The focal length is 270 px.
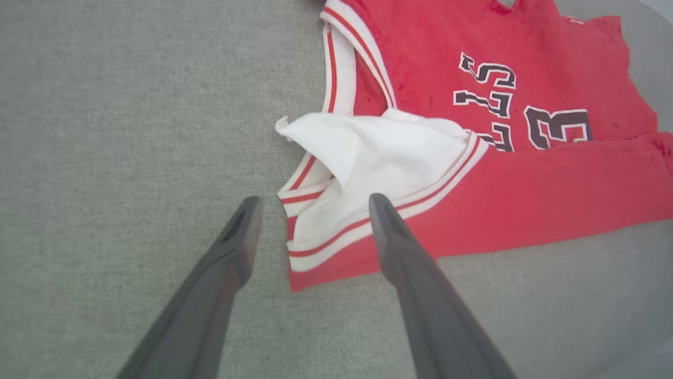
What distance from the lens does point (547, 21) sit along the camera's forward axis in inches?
10.72

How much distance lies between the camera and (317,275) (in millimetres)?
166

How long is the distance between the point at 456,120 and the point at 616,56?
0.980ft

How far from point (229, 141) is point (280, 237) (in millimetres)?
71

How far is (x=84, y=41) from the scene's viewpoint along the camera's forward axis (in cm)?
17.0

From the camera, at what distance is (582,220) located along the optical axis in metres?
0.243

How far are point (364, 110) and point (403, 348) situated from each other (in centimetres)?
17.1

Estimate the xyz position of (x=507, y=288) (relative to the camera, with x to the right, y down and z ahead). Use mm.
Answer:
(135, 78, 216)

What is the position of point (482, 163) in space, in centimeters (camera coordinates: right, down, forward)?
(10.7, -1.9, 20.0)

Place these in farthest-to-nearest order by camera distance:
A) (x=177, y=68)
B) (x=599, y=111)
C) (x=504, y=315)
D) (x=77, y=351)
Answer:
(x=599, y=111)
(x=504, y=315)
(x=177, y=68)
(x=77, y=351)

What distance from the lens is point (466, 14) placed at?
257 mm

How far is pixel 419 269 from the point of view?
7.3cm

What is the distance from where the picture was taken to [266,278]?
0.547 feet

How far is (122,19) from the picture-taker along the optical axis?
7.07 inches

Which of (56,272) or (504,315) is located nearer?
(56,272)

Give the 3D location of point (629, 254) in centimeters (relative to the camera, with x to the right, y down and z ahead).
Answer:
(29.2, 6.5, 26.4)

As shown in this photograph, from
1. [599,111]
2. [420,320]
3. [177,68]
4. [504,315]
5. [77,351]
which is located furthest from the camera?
[599,111]

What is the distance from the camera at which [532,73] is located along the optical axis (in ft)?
0.863

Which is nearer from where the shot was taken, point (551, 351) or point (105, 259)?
point (105, 259)

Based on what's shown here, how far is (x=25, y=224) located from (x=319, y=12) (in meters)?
0.246

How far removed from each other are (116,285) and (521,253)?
0.935ft

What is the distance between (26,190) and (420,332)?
0.216 metres
